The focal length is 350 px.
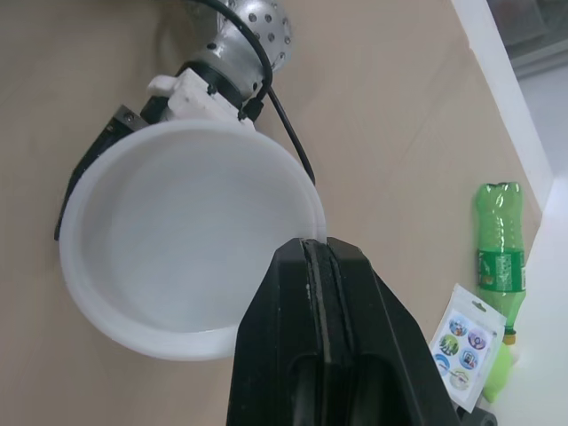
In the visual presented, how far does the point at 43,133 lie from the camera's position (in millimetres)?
228

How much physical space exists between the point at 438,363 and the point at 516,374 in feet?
0.569

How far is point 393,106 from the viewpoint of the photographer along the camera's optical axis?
0.435 m

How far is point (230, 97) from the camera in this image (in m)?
0.231

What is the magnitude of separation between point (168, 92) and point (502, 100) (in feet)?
2.072

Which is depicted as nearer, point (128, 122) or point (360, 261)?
point (360, 261)

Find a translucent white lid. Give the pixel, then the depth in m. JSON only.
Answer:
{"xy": [178, 231], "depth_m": 0.106}

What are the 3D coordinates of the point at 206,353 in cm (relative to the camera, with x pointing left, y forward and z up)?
(2.3, 10.4, -4.1)

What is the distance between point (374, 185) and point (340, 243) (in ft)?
1.122

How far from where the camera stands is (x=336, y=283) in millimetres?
70

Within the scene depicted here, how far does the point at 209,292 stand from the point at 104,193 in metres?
0.042

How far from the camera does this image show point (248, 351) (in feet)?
0.199

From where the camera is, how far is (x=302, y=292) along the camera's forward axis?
0.221ft

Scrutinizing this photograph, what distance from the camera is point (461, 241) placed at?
0.516 meters

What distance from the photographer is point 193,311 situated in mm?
108

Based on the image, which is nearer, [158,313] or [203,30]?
[158,313]

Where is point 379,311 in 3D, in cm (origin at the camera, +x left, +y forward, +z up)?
(-1.8, 6.4, -1.8)

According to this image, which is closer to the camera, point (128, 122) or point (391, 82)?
point (128, 122)
